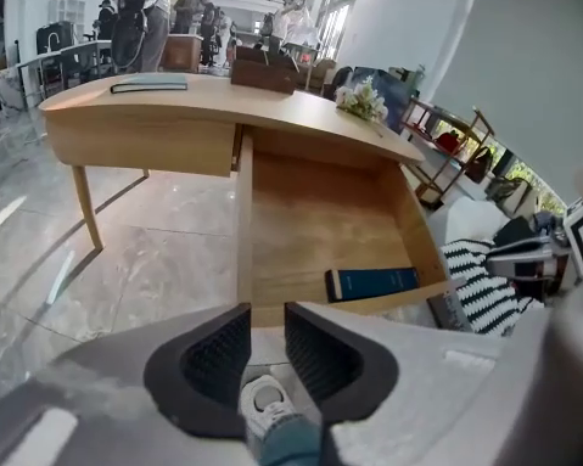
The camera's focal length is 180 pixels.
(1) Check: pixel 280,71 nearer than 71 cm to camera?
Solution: Yes.
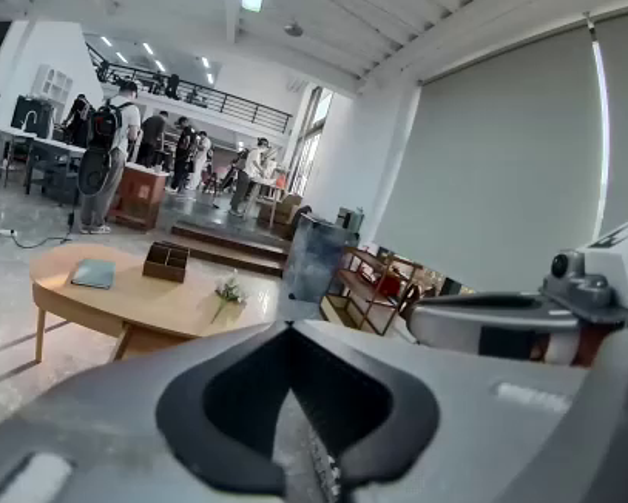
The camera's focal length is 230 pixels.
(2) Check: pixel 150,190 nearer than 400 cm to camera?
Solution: Yes.
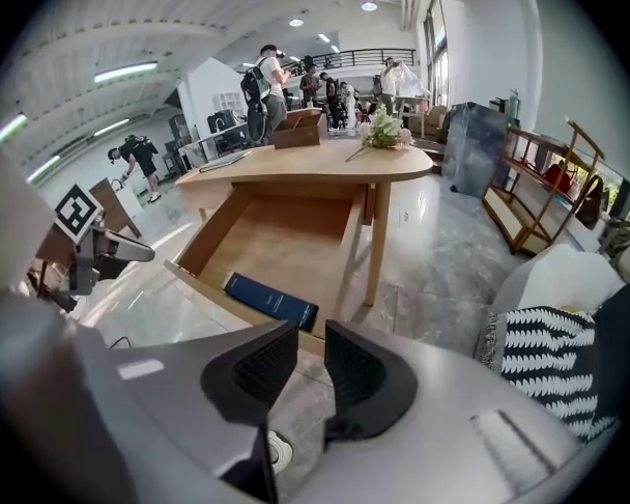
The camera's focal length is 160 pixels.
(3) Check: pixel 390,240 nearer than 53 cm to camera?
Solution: No.
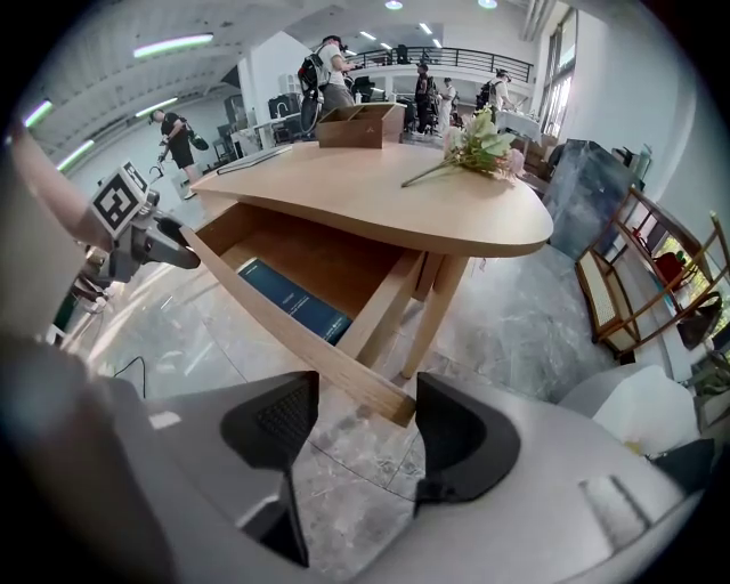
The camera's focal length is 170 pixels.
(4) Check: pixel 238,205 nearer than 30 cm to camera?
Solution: Yes.
